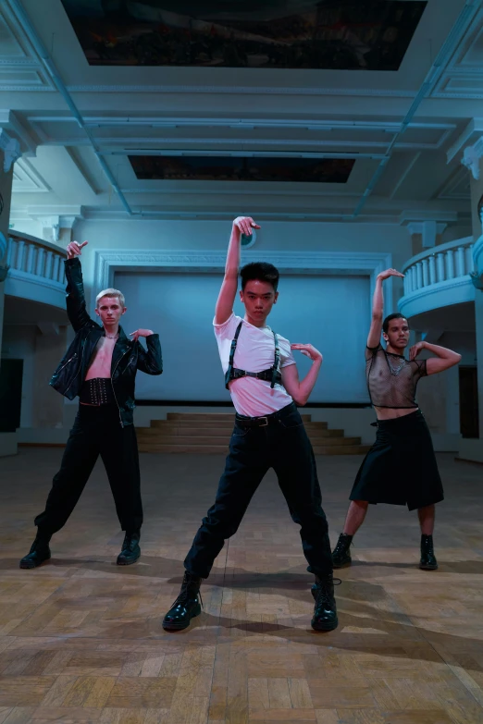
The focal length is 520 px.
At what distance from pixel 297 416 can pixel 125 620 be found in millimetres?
1154

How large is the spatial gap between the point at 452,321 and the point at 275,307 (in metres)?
5.07

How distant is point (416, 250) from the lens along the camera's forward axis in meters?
14.3

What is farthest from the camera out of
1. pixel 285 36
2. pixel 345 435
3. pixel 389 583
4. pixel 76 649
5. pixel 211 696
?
pixel 345 435

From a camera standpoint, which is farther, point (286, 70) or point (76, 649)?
point (286, 70)

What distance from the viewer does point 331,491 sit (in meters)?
6.10

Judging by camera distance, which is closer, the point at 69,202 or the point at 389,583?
the point at 389,583

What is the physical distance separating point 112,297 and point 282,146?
29.6 ft

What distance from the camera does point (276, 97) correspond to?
31.1 feet

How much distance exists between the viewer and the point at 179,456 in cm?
1052

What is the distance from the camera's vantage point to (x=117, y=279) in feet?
49.9

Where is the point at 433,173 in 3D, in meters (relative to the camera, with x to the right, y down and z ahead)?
(4.50, -4.43, 12.16)

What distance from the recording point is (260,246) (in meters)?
14.4

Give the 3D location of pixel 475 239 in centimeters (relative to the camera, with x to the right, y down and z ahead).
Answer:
(426, -223, 946)

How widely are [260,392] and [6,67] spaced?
9267 millimetres

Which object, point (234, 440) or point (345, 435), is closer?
point (234, 440)

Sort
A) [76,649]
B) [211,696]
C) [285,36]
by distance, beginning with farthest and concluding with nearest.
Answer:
[285,36] > [76,649] > [211,696]

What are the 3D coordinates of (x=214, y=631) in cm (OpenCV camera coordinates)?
(-11, 111, 214)

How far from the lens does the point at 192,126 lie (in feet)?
32.5

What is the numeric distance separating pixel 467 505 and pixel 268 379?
3919 mm

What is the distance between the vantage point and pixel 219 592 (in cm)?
264

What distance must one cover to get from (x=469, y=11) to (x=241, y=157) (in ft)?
19.2

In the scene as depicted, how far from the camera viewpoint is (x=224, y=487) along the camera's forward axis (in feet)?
7.31
